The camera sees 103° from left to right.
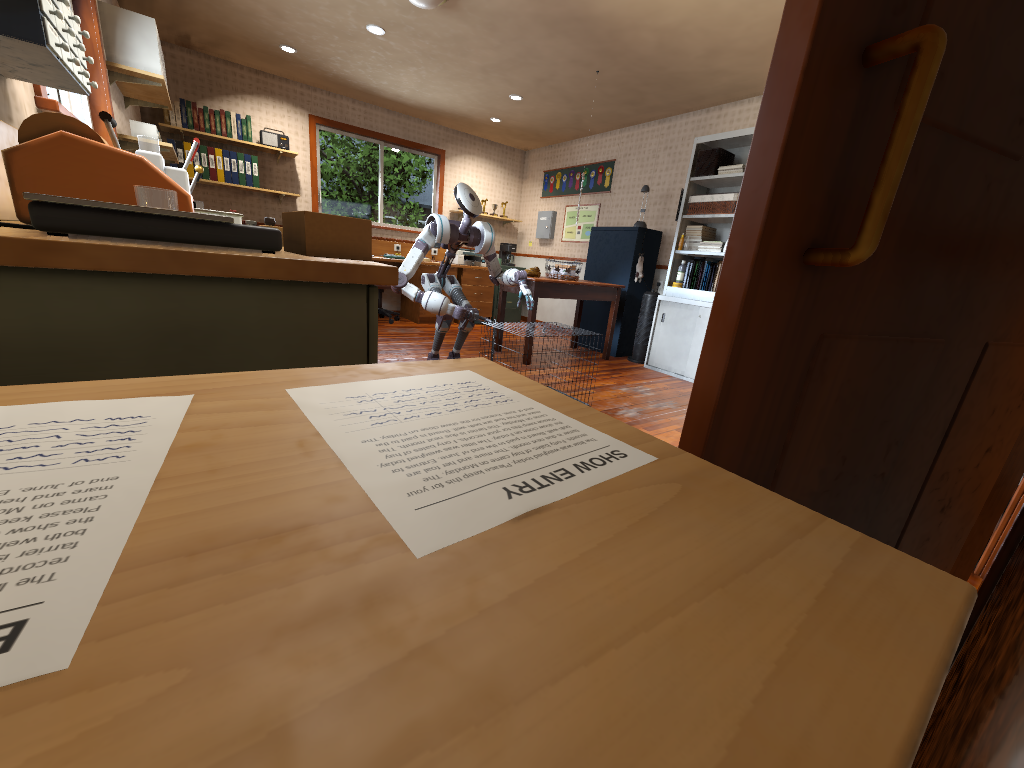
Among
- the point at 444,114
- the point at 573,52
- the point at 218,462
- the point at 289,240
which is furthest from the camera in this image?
the point at 444,114

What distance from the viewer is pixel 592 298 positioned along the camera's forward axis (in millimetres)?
3877

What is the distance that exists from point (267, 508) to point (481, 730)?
0.161 metres

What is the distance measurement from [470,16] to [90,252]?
3.301 metres

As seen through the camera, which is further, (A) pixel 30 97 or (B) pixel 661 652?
(A) pixel 30 97

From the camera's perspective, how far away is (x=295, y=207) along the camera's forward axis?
4559 mm

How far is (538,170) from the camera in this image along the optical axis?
5.798m

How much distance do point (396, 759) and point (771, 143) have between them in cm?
46.5

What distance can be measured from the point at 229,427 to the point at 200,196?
5.116 meters

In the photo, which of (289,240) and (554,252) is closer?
(289,240)

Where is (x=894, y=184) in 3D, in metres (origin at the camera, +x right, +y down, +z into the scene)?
(0.304, -0.158, 0.324)

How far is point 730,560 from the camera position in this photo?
0.221 metres

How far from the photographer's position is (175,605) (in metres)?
0.161

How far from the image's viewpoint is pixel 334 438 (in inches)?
12.23

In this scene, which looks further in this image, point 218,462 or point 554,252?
point 554,252

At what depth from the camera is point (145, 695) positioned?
12.9 cm

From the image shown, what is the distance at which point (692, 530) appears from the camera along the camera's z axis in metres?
0.244

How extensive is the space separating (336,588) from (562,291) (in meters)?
3.637

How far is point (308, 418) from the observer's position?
1.117 feet

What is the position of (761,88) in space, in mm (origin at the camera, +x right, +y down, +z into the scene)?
(2040, -2416, 3337)

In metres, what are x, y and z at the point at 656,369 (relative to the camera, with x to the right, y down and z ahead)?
(1.406, -0.141, 3.972)

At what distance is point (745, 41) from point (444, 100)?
288.5 cm

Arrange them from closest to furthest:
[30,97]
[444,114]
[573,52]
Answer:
[30,97]
[573,52]
[444,114]
